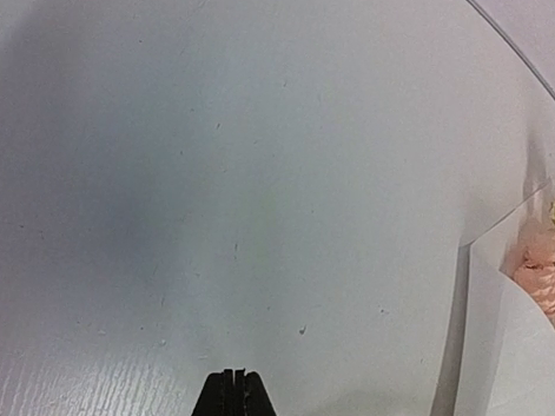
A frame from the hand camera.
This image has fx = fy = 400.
> Tell me whether the spot at <34, 150> is closer to the camera than the spot at <418, 390>. Answer yes or no.
yes
> Tell me whether the spot at <495, 152> is closer to the camera than the spot at <370, 263>. Answer yes or no.
no
> The spot at <441, 281> is how far from the camera? Give it in centimetres. A rough figure will do. Use a full sentence.
The distance between the lens and the spot at <441, 281> is 28 cm.
> Range to the spot at <486, 375>? Give it in centimetres. A rough figure will do. Use a full sentence.
From where the picture was taken, the spot at <486, 375> is about 25 cm away.
> what depth is the spot at <481, 342> at
Give it in centimetres. A rough figure will do. Use a full sentence.
The spot at <481, 342> sits 26 cm from the camera.
> Can you measure the spot at <486, 375> to the spot at <495, 152>? Give it in centimetres. A rough figure will do. Use a full sentence.
The distance separating the spot at <486, 375> and the spot at <495, 152> is roughly 20 cm.
